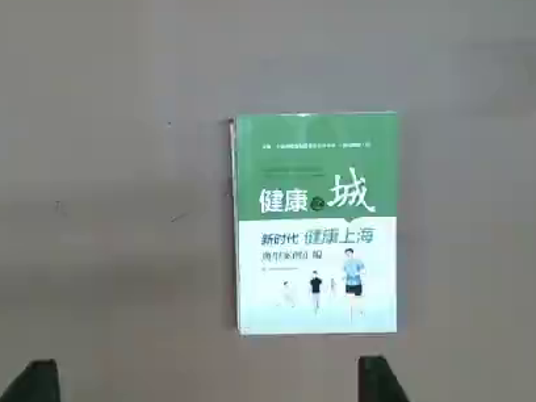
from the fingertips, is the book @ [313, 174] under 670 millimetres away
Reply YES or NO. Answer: YES.
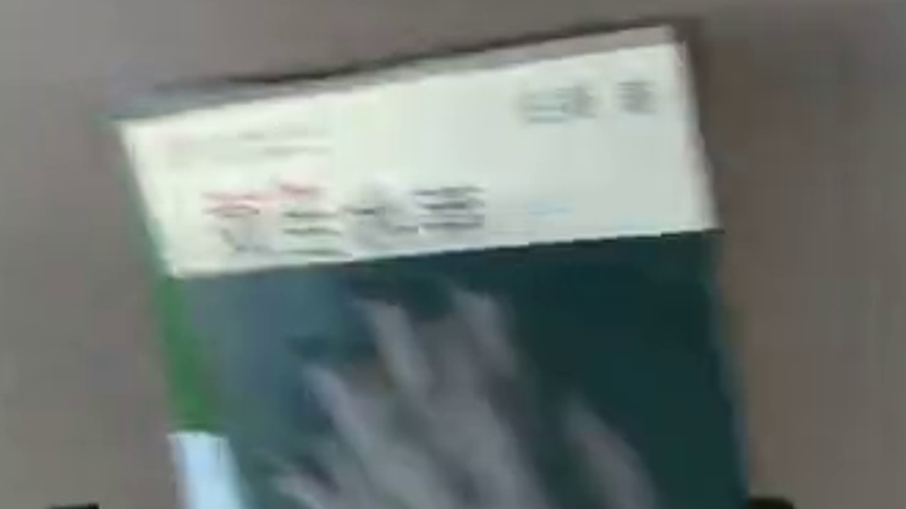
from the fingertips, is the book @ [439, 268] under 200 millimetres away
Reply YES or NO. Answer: YES.
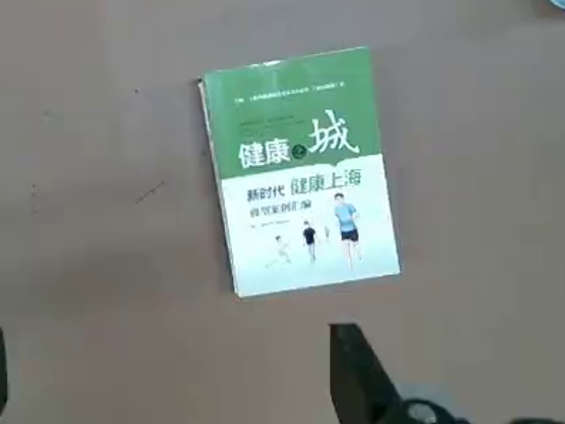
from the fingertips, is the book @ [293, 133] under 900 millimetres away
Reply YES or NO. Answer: YES.
